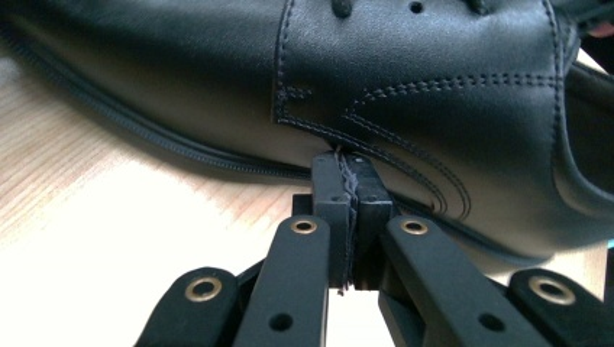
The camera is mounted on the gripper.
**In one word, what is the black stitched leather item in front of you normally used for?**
Walking

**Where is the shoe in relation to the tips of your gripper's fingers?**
Right next to the fingertips

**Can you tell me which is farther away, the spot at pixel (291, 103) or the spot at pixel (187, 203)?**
The spot at pixel (187, 203)

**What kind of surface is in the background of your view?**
It is a light surface with a wood-grain look.

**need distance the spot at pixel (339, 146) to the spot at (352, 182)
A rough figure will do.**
1 inch

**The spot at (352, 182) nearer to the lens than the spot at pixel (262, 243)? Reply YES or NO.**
YES

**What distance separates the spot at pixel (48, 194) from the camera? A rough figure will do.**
4 inches

